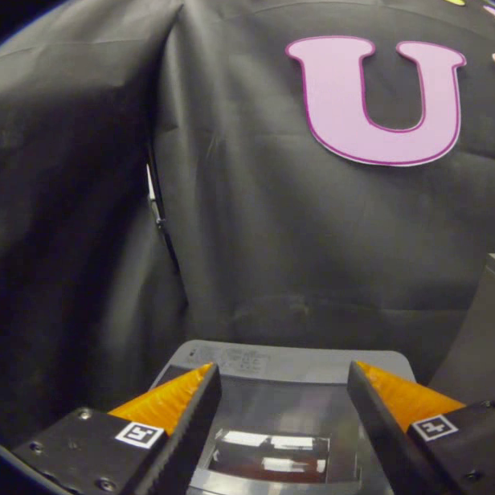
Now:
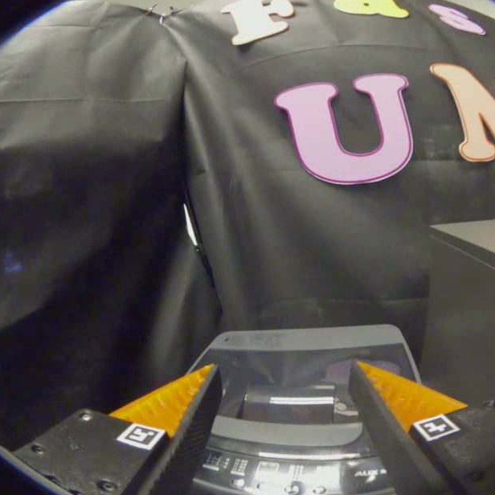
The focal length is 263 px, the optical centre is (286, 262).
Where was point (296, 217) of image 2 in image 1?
[289, 189]
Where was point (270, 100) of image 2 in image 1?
[281, 47]
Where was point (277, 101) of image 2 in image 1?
[290, 50]
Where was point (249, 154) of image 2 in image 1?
[244, 112]
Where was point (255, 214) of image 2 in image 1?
[242, 181]
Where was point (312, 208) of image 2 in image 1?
[310, 181]
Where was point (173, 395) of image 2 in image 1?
on the gripper
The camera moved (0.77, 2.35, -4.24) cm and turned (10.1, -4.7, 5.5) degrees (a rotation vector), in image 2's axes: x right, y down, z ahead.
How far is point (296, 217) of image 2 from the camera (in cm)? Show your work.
Same point in image 1: (289, 189)
Lens distortion: too large to triangulate
Estimated depth ≈ 34.3 cm
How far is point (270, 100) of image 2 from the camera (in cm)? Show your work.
Same point in image 1: (281, 47)
Lens distortion: too large to triangulate
Estimated depth ≈ 29.7 cm
